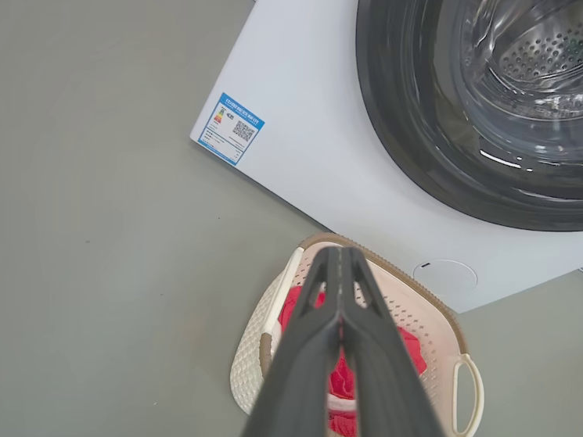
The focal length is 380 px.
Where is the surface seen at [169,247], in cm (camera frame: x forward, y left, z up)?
(61.6, 18.5, -4.5)

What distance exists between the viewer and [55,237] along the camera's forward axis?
540 mm

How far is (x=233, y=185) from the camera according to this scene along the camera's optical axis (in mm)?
743

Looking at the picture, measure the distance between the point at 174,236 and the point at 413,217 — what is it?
1.309 feet

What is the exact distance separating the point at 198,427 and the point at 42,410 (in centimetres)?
17.0

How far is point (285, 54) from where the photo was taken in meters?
0.551

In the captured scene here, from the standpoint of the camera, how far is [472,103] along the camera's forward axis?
489mm

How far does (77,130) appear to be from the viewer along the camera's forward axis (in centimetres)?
64.8

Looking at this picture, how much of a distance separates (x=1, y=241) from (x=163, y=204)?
0.697ft

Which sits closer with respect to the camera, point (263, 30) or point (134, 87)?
point (263, 30)

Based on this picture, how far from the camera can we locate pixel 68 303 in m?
0.503

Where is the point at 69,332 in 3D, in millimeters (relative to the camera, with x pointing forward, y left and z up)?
(486, 264, -137)

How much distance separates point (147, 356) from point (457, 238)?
0.521 meters

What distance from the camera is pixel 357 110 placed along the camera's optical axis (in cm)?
55.9

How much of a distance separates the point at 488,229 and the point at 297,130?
36.2 centimetres

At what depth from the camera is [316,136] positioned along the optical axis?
2.040 ft

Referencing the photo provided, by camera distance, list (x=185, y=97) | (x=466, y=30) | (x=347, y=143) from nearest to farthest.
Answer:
(x=466, y=30), (x=347, y=143), (x=185, y=97)

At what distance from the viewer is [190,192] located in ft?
2.255

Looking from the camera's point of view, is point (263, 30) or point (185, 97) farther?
point (185, 97)

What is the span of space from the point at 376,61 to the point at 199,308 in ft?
1.388

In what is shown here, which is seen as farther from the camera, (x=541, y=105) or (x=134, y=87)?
(x=134, y=87)

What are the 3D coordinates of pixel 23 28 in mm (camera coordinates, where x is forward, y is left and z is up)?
(701, 451, 322)

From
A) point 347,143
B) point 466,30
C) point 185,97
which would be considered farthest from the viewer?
point 185,97
